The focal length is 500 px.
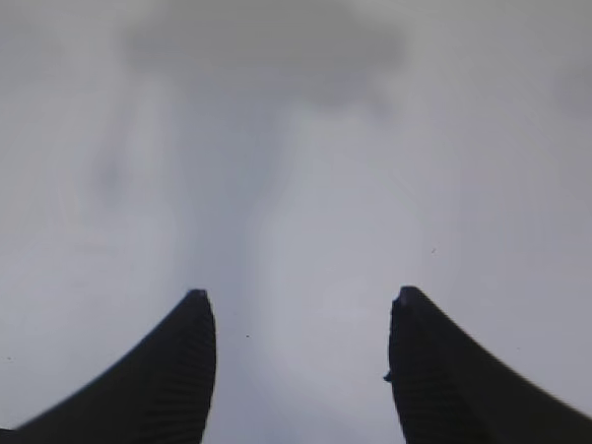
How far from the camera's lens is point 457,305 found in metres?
0.321

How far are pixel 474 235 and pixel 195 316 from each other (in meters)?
0.250

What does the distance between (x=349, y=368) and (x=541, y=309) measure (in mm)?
128

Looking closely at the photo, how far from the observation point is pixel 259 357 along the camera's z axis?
13.11 inches

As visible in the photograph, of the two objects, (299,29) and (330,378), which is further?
(330,378)

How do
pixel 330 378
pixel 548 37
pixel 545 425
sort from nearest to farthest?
pixel 545 425 → pixel 548 37 → pixel 330 378

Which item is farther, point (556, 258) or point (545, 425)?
point (556, 258)

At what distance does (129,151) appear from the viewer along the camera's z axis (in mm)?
316

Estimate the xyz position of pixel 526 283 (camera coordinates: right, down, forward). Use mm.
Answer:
(145, 39, 316)

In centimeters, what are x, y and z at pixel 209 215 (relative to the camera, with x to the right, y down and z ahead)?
(-5.5, -0.4, 32.0)

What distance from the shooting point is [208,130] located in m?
0.312

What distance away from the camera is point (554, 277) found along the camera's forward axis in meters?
0.315

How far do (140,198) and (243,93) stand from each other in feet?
0.307

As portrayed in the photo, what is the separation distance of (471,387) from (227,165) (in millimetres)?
255

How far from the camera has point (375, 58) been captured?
0.984 feet

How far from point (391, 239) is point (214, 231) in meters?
0.113

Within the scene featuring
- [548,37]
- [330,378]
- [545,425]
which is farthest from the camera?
[330,378]

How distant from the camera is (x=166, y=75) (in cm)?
30.8

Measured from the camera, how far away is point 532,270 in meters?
0.315

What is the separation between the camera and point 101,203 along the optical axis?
322 mm

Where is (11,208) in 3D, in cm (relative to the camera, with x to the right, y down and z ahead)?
(-18.2, -0.9, 32.5)

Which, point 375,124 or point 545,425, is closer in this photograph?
point 545,425

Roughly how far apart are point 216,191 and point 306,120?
72 millimetres
